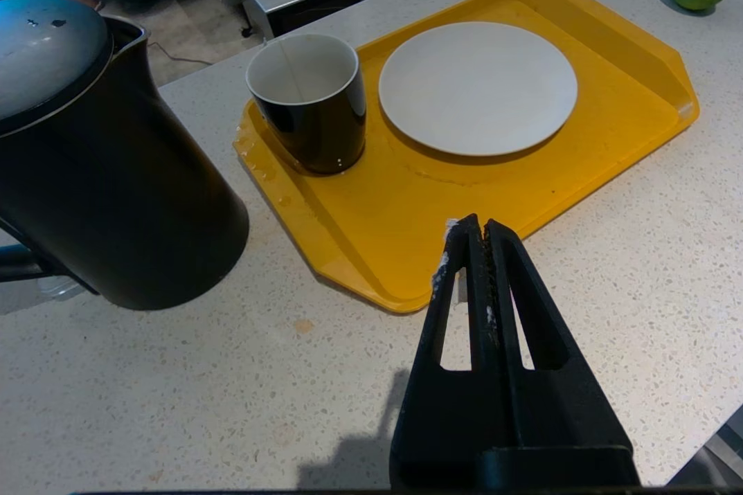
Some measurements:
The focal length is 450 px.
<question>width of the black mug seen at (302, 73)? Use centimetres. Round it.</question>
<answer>about 8 centimeters</answer>
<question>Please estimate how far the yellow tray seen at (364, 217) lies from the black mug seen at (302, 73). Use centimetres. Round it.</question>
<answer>about 14 centimeters</answer>
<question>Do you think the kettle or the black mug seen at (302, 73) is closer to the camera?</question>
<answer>the kettle</answer>
